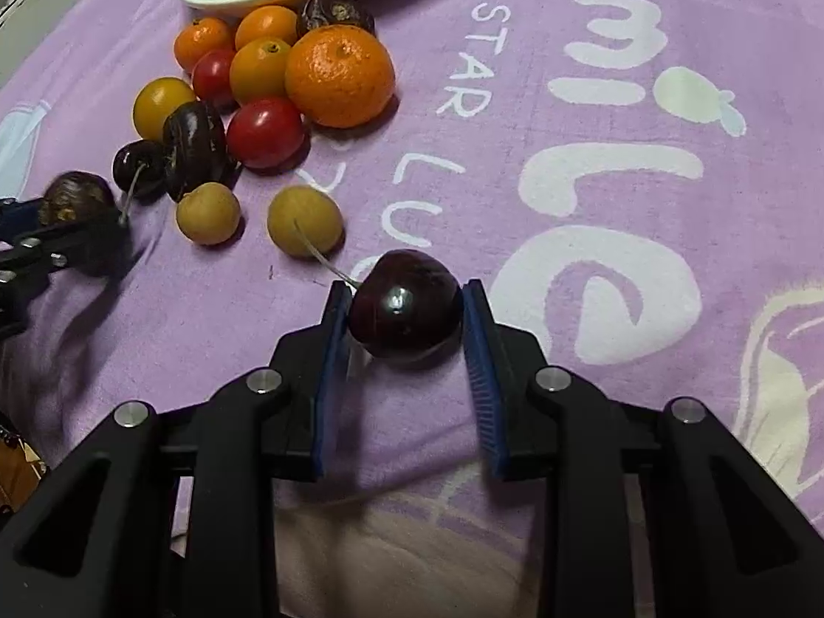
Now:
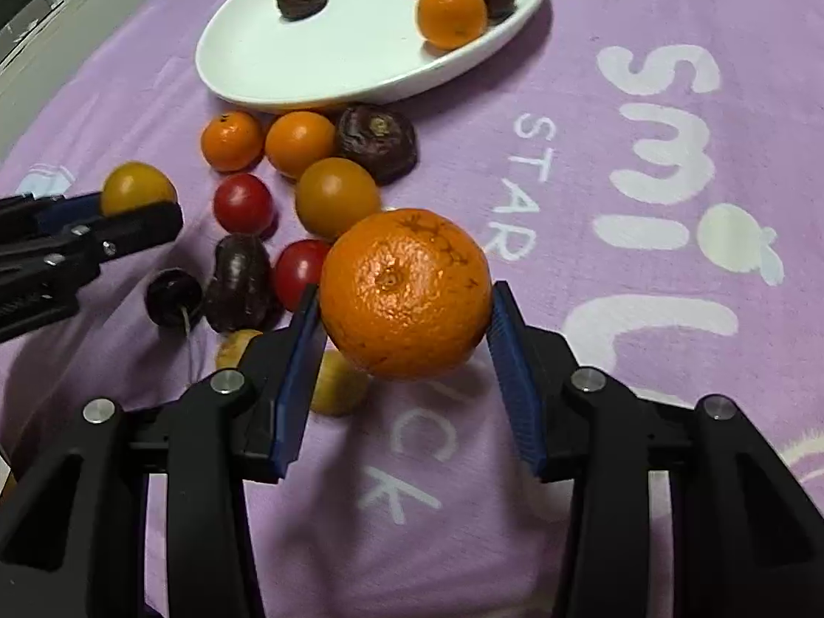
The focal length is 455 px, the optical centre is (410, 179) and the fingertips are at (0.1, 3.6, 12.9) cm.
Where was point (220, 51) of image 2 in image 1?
out of view
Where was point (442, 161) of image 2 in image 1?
[401, 43]
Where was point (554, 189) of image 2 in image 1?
[509, 58]
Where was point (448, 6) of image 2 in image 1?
out of view
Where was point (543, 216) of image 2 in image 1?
[498, 80]
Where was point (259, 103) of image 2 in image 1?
[229, 3]
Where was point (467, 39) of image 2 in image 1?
out of view
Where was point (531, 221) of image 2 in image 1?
[487, 85]
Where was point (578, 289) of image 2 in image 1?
[534, 139]
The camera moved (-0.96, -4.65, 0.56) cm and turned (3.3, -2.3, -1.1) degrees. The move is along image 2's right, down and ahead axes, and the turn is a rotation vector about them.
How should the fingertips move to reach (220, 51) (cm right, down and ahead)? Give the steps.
Same point in image 1: out of view, so can't triangulate
Depth by eye ~ 30.9 cm
Right of the camera ~ -14.2 cm
Down from the camera ~ -9.6 cm
Offset = (right, down, depth) - fingertips = (-14.2, -9.6, 30.9) - (0.1, 3.6, 12.9) = (-14.3, -13.2, 18.0) cm
Between the fingers? no
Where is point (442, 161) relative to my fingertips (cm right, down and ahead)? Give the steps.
Same point in image 1: (401, 43)
Lens distortion: small
Corrected for the turn = (401, 43) rotated by (-3.3, 2.3, 1.1) degrees = (422, 71)
Parallax in y = 71 - 161 = -90 px
Pixels from centre = 71 - 179 = -108 px
Depth = (focal length * move down - pixels from centre * move ahead) / parallax = (455 * (-4.65) - (-108) * 0.56) / (-90) = (-2115.75 - (-60.48)) / (-90) = -2055.27 / (-90) = 22.8 cm
Right of the camera = (x - centre x) * depth / focal length = (442 - 410) * 22.8 / 455 = 1.6 cm
Down from the camera = (y - centre y) * depth / focal length = (161 - 179) * 22.8 / 455 = -0.9 cm
Offset = (right, down, depth) - fingertips = (1.6, -0.9, 22.8) - (0.1, 3.6, 12.9) = (1.5, -4.5, 9.9) cm
Between the fingers? no
